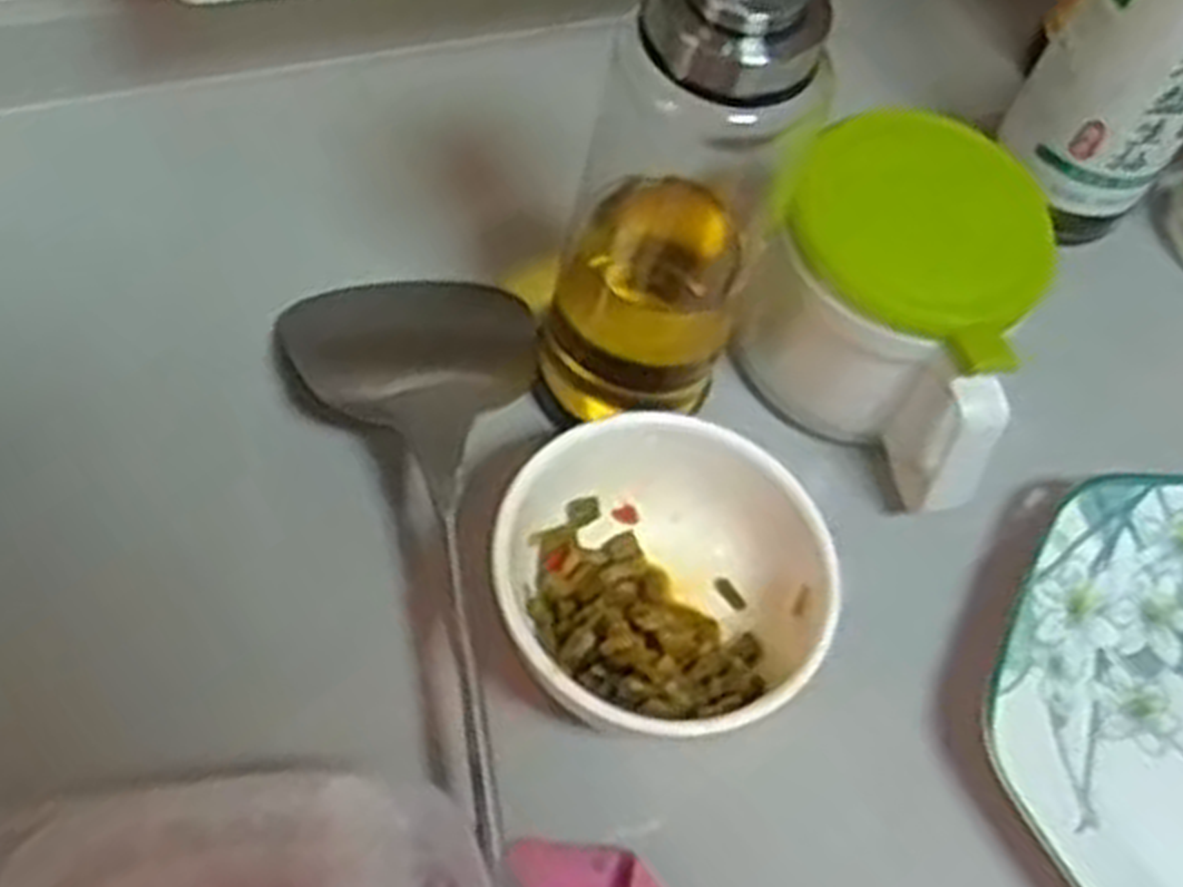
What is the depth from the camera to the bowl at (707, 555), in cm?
48.1
